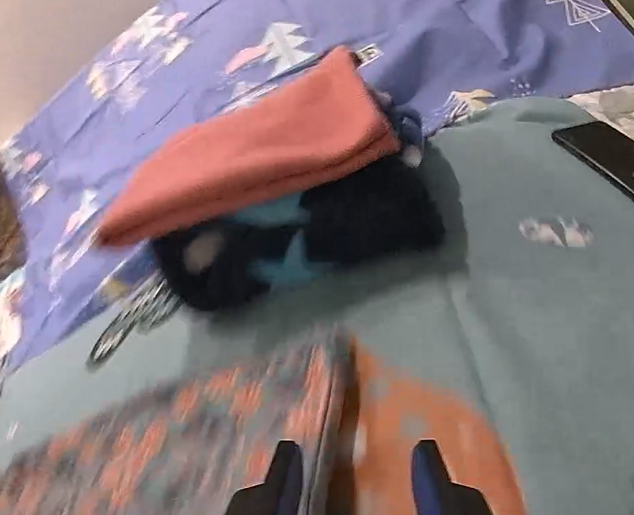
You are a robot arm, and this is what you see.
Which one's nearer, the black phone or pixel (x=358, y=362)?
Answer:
Pixel (x=358, y=362).
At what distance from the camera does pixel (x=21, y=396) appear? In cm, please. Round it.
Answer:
42 centimeters.
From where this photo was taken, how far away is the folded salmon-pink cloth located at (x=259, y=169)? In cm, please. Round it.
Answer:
22 centimeters.
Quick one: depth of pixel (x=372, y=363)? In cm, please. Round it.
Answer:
19 centimeters.
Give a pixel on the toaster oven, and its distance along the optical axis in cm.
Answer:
Not in the image.
